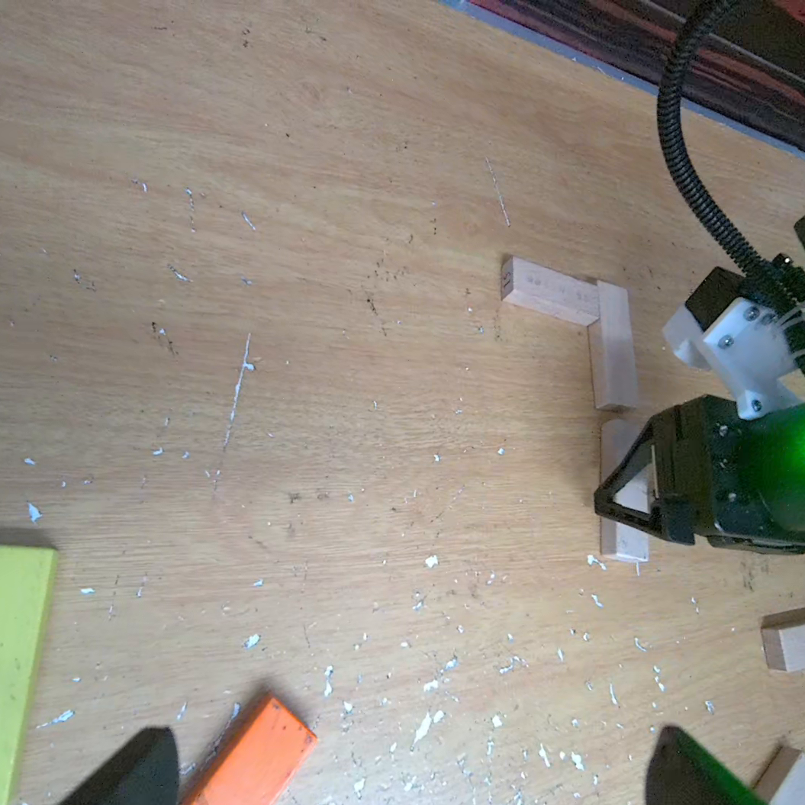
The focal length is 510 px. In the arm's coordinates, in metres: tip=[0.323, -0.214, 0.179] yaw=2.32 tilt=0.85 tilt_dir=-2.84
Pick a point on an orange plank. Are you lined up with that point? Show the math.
Orange plank: pixel (239, 793)
Going straight down, the gripper lands at: (242, 669)
Offset right in the picture ~ 0.000 m
Offset up in the picture ~ -0.047 m
Picture right, in the arm's axes = (cos(yaw), sin(yaw)) = (cos(2.32), sin(2.32)) = (-0.681, 0.732)
Picture up, in the arm's axes = (-sin(yaw), cos(yaw)) = (-0.732, -0.681)
Move = offset right * picture right + offset up * picture up = 0.000 * (-0.681, 0.732) + (-0.047) * (-0.732, -0.681) = (0.034, 0.032) m
Target = tip + move = (0.323, -0.214) + (0.034, 0.032) = (0.357, -0.182) m
Distance to move = sqrt(0.034**2 + 0.032**2) = 0.047 m
Lined up (within 0.02 m)? 0.047 >= 0.02, so no
